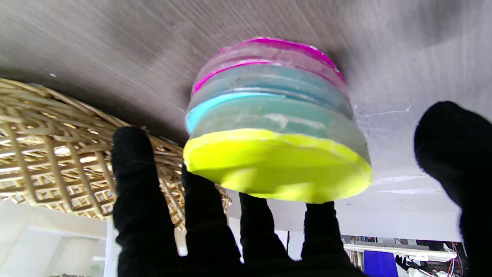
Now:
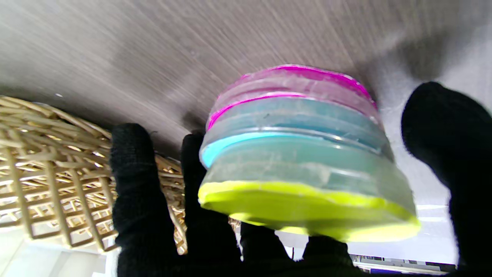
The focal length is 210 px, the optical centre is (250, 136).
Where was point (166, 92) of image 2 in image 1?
[153, 67]
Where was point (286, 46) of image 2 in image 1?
[257, 19]
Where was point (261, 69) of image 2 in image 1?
[237, 42]
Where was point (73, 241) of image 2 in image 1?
[73, 206]
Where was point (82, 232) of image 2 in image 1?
[81, 199]
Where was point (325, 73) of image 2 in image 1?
[293, 44]
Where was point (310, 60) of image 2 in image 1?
[279, 32]
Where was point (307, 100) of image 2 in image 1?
[274, 65]
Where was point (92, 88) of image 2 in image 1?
[84, 67]
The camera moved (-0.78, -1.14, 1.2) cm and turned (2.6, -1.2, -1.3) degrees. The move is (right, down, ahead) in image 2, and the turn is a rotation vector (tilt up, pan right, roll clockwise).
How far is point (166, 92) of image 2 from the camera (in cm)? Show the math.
Same point in image 1: (153, 67)
Lens distortion: small
With the camera's turn undone = (153, 67) rotated by (-2.6, 1.2, 1.3) degrees = (161, 76)
Disparity in y = 76 - 92 = -16 px
Pixels from centre = 76 - 136 = -60 px
Depth = (focal length × move down - pixels from centre × move ahead) / disparity = (210 × (-1.14) - (-60) × 1.2) / (-16) = (-239.4 - (-72)) / (-16) = -167.4 / (-16) = 10.5 cm
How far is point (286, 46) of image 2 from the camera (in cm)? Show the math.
Same point in image 1: (257, 19)
Lens distortion: small
With the camera's turn undone = (257, 19) rotated by (-2.6, 1.2, 1.3) degrees = (264, 31)
Disparity in x = 264 - 286 = -22 px
Pixels from centre = 264 - 250 = 14 px
Depth = (focal length × move right - pixels from centre × move ahead) / disparity = (210 × (-0.78) - 14 × 1.2) / (-22) = (-163.8 - 16.8) / (-22) = -180.6 / (-22) = 8.2 cm
